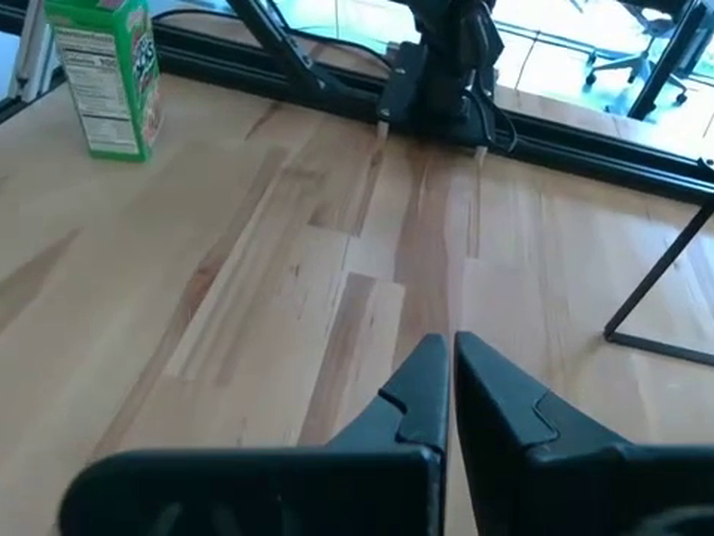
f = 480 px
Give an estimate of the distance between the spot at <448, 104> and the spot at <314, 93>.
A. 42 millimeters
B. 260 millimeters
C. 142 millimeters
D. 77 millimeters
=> C
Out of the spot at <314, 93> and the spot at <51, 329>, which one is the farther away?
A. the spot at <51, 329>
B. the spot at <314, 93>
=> B
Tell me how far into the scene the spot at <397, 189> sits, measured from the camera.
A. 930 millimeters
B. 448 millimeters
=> B
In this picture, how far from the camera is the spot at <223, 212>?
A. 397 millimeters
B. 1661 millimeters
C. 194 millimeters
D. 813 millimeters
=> A
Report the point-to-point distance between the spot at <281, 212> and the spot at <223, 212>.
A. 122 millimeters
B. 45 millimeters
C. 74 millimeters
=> B
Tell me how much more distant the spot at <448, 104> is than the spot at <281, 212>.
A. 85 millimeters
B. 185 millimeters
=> A
